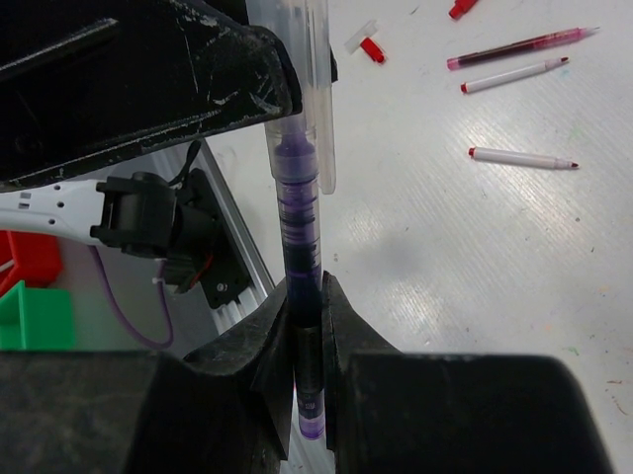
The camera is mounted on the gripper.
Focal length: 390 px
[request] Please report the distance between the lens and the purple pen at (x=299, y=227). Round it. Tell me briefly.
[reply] 4 in, roughly.
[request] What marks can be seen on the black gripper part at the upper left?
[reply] Pale scratches and scuffs
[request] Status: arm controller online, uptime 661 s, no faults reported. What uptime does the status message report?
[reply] The reported uptime is 661 s.
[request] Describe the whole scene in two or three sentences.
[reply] A black gripper is holding a see-through purple pen in the middle of the view. On the whitish table to the right lie a dark red pen, two white pens with red ends and some small red caps. On the left, beyond the table edge, are a white and black mechanical arm and red and green plastic containers.
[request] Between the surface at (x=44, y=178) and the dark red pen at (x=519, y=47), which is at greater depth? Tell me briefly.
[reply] The dark red pen at (x=519, y=47) is further away.
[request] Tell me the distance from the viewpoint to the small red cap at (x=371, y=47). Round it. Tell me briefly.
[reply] Somewhere near 17 in.
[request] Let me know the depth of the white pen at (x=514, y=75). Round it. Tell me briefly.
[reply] About 14 in from the camera.
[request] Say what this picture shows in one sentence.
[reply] A black gripper holds a purple pen above a pale tabletop where other pens and small red pieces are lying.
